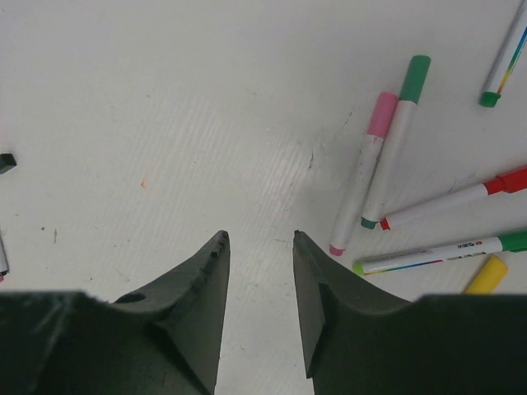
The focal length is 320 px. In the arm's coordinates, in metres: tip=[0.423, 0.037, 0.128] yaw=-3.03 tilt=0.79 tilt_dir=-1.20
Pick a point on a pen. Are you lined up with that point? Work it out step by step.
Pen: pixel (511, 242)
Spot straight below the gripper: (296, 205)
Error right in the picture ≈ 0.146 m
Error up in the picture ≈ -0.017 m
Picture right, in the arm's axes = (cos(yaw), sin(yaw)) = (cos(-3.03), sin(-3.03)) = (-0.994, -0.111)
Picture up, in the arm's axes = (-sin(yaw), cos(yaw)) = (0.111, -0.994)
Move = error right × picture right + error up × picture up = 0.146 × (-0.994, -0.111) + (-0.017) × (0.111, -0.994) = (-0.147, 0.001) m
Target = tip + move = (0.423, 0.037) + (-0.147, 0.001) = (0.276, 0.038) m
Length of the move = √((-0.147)² + 0.001²) = 0.147 m
Lined up (within 0.02 m)? 0.147 ≥ 0.02, so no
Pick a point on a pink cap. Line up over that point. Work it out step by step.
Pink cap: pixel (387, 100)
Spot straight below the gripper: (296, 205)
Error right in the picture ≈ 0.062 m
Error up in the picture ≈ 0.077 m
Picture right, in the arm's axes = (cos(yaw), sin(yaw)) = (cos(-3.03), sin(-3.03)) = (-0.994, -0.111)
Picture up, in the arm's axes = (-sin(yaw), cos(yaw)) = (0.111, -0.994)
Move = error right × picture right + error up × picture up = 0.062 × (-0.994, -0.111) + 0.077 × (0.111, -0.994) = (-0.053, -0.083) m
Target = tip + move = (0.423, 0.037) + (-0.053, -0.083) = (0.370, -0.046) m
Length of the move = √((-0.053)² + (-0.083)²) = 0.098 m
Already lined up (within 0.02 m)? 0.098 ≥ 0.02, so no
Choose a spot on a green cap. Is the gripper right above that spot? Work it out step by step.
Green cap: pixel (420, 63)
Spot straight below the gripper: (296, 205)
Error right in the picture ≈ 0.082 m
Error up in the picture ≈ 0.101 m
Picture right, in the arm's axes = (cos(yaw), sin(yaw)) = (cos(-3.03), sin(-3.03)) = (-0.994, -0.111)
Picture up, in the arm's axes = (-sin(yaw), cos(yaw)) = (0.111, -0.994)
Move = error right × picture right + error up × picture up = 0.082 × (-0.994, -0.111) + 0.101 × (0.111, -0.994) = (-0.070, -0.109) m
Target = tip + move = (0.423, 0.037) + (-0.070, -0.109) = (0.353, -0.072) m
Length of the move = √((-0.070)² + (-0.109)²) = 0.130 m
Lined up (within 0.02 m)? 0.130 ≥ 0.02, so no
